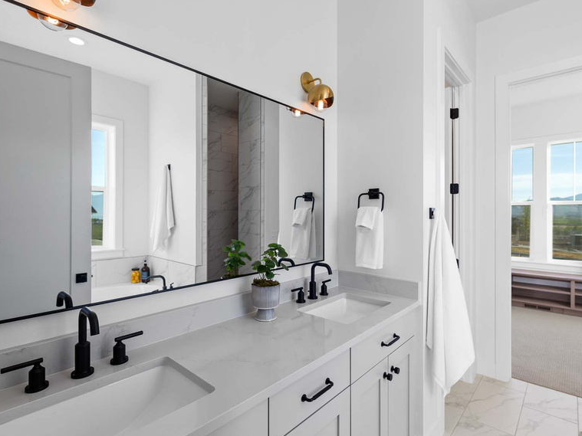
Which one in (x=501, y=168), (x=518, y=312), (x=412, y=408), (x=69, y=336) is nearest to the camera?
(x=69, y=336)

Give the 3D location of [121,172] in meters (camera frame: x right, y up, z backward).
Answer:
(-0.58, 0.16, -1.19)

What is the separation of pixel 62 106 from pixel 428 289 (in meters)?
1.81

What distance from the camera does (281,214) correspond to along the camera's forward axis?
1788 millimetres

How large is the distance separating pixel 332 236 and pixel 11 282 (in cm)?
154

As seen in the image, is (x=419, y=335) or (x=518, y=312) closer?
(x=419, y=335)

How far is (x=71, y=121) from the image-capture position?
1.06 metres

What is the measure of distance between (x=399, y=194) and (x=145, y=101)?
1.32 meters

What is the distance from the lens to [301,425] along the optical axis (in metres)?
1.06

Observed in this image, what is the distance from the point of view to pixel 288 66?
1.82m

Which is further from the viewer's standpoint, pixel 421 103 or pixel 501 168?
pixel 501 168

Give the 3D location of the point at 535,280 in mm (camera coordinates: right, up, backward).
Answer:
(3176, -803, -4291)

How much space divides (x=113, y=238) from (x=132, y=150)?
1.03ft

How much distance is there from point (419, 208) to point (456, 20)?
1429mm

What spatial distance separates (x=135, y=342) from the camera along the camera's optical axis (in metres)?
1.17

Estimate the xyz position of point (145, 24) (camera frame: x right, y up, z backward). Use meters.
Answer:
(-0.52, 0.70, -1.23)

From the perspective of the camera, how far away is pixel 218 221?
149cm

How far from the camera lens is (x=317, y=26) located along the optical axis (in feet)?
6.54

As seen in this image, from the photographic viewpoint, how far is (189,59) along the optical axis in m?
1.37

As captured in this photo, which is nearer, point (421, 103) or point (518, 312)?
point (421, 103)

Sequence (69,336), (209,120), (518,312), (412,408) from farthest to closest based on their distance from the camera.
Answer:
(518,312) → (412,408) → (209,120) → (69,336)

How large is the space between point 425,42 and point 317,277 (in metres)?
1.42

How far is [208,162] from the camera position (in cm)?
144
